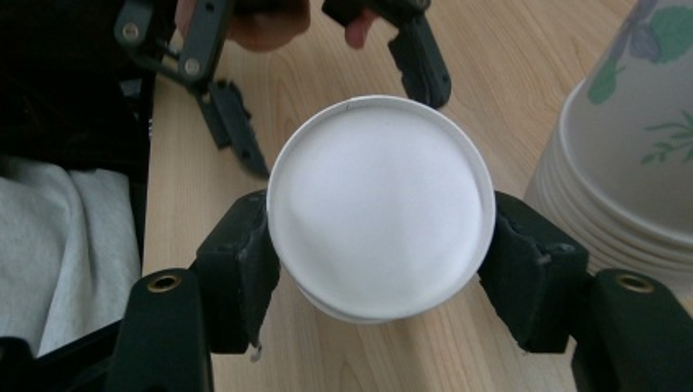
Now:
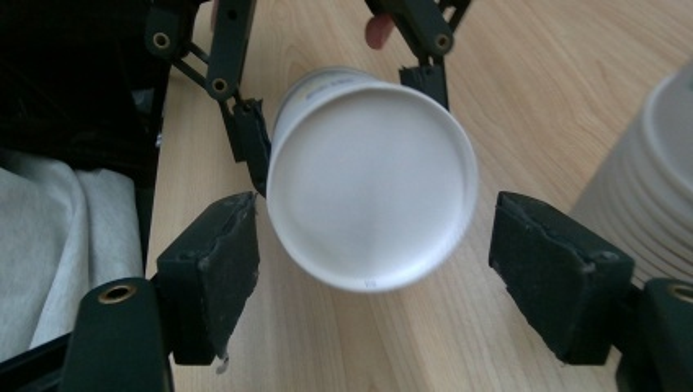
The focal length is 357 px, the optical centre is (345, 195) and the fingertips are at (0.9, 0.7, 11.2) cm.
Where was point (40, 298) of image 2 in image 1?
[49, 295]
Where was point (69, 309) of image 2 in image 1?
[74, 305]
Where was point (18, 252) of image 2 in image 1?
[23, 258]
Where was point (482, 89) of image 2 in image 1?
[456, 71]
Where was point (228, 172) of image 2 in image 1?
[212, 165]
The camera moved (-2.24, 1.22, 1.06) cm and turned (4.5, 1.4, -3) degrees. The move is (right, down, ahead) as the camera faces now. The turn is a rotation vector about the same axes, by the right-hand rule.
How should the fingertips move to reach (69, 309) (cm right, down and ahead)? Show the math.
Same point in image 1: (74, 305)
Lens distortion: small
With the camera's turn undone = (74, 305) rotated by (-4.5, -1.4, 3) degrees = (46, 324)
Parallax in x = 46 - 69 = -23 px
Pixels from centre = 46 - 345 = -299 px
Depth = (focal length * move right - pixels from centre * move ahead) / parallax = (357 * (-2.24) - (-299) * 1.06) / (-23) = (-799.68 - (-316.94)) / (-23) = -482.74 / (-23) = 21.0 cm
Right of the camera: about -16.5 cm
Down from the camera: about 6.8 cm
From the fingertips = (right, down, depth) - fingertips = (-16.5, 6.8, 21.0) - (0.9, 0.7, 11.2) = (-17.4, 6.1, 9.8) cm
Between the fingers? no
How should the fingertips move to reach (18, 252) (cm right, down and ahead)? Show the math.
Same point in image 1: (23, 258)
Lens distortion: small
With the camera's turn undone = (23, 258) rotated by (-4.5, -1.4, 3) degrees = (-2, 271)
Parallax in x = -2 - 18 = -20 px
Pixels from centre = -2 - 345 = -347 px
Depth = (focal length * move right - pixels from centre * move ahead) / parallax = (357 * (-2.24) - (-347) * 1.06) / (-20) = (-799.68 - (-367.82)) / (-20) = -431.86 / (-20) = 21.6 cm
Right of the camera: about -20.0 cm
Down from the camera: about 3.5 cm
From the fingertips = (right, down, depth) - fingertips = (-20.0, 3.5, 21.6) - (0.9, 0.7, 11.2) = (-20.9, 2.8, 10.4) cm
Between the fingers? no
